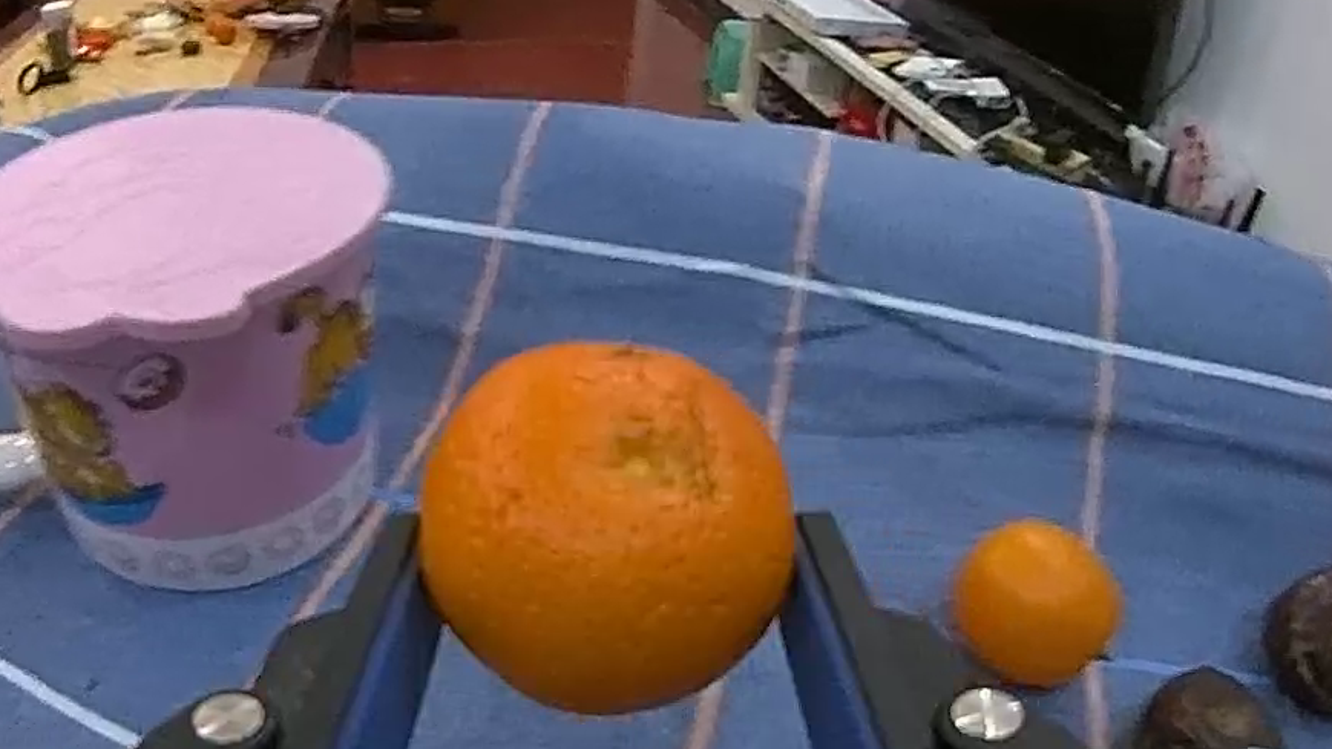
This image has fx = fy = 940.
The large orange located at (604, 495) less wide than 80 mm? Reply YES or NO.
YES.
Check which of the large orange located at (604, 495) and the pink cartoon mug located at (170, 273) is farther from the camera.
pink cartoon mug
